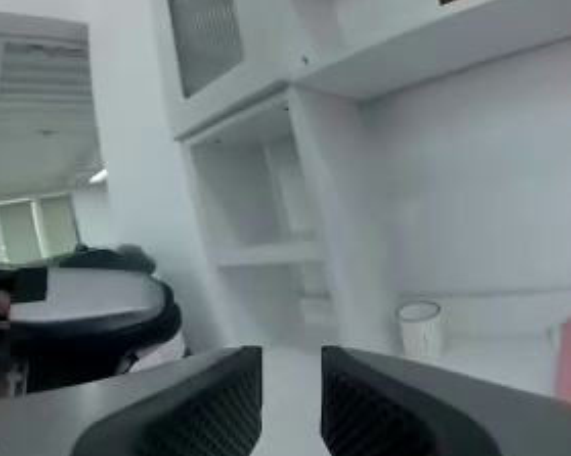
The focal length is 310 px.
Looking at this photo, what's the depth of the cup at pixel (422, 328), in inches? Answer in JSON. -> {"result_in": 19.7}
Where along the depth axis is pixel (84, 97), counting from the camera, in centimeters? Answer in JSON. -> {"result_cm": 267.0}
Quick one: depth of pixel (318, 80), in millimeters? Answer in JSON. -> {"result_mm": 429}
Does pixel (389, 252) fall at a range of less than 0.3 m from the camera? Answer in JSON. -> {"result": false}
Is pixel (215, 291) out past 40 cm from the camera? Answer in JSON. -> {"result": true}
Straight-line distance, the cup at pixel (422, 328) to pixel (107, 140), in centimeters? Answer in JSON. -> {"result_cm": 163.8}
